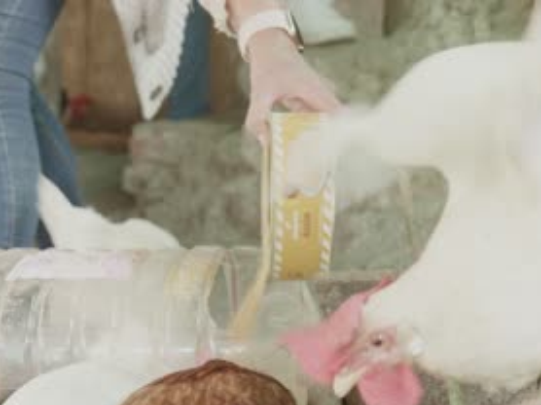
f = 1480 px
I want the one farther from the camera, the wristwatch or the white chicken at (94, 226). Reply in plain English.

the white chicken

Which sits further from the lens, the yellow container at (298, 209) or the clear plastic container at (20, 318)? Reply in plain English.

The clear plastic container is more distant.

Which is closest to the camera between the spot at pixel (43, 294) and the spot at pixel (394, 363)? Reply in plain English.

Closer: the spot at pixel (394, 363)

